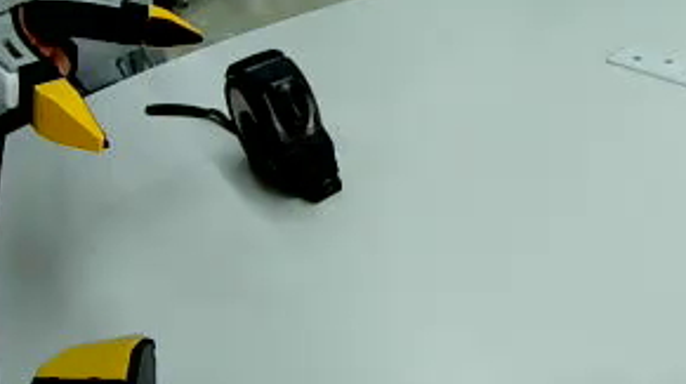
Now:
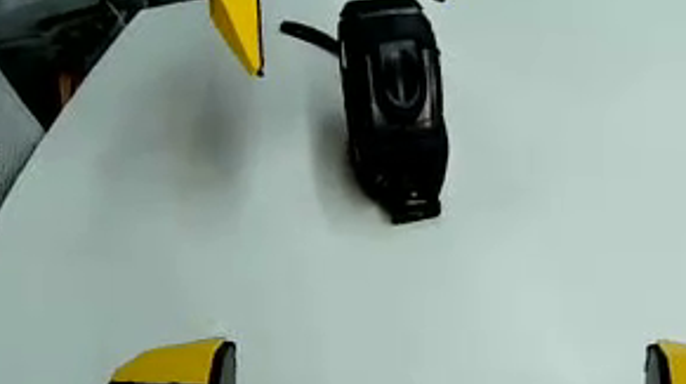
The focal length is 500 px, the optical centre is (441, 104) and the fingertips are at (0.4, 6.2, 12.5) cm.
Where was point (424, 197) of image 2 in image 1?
[330, 177]
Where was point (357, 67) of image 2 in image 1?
[258, 104]
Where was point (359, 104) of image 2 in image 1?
[265, 130]
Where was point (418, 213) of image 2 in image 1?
[330, 189]
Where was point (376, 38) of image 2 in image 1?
[266, 81]
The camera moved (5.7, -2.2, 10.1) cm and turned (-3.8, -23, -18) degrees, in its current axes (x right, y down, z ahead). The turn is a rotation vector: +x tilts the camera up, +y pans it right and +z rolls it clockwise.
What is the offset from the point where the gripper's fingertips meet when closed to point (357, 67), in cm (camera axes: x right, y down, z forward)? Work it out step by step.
Match in image 1: (258, 104)
Lens distortion: too large to triangulate
Depth ≈ 23.2 cm
Right of the camera = (x - centre x) * depth / focal length = (357 - 441) * 23.2 / 500 = -3.9 cm
Down from the camera = (y - centre y) * depth / focal length = (67 - 104) * 23.2 / 500 = -1.7 cm
Offset = (right, down, depth) - fingertips = (-3.9, -1.7, 23.2) - (0.4, 6.2, 12.5) = (-4.3, -7.9, 10.7) cm
Would closing now pinch that exact spot? no
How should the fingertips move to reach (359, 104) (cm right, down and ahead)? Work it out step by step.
Match in image 1: (265, 130)
Lens distortion: too large to triangulate
Depth ≈ 23.5 cm
Right of the camera = (x - centre x) * depth / focal length = (359 - 441) * 23.5 / 500 = -3.9 cm
Down from the camera = (y - centre y) * depth / focal length = (104 - 104) * 23.5 / 500 = 0.0 cm
Offset = (right, down, depth) - fingertips = (-3.9, 0.0, 23.5) - (0.4, 6.2, 12.5) = (-4.3, -6.2, 11.0) cm
Would closing now pinch that exact spot? no
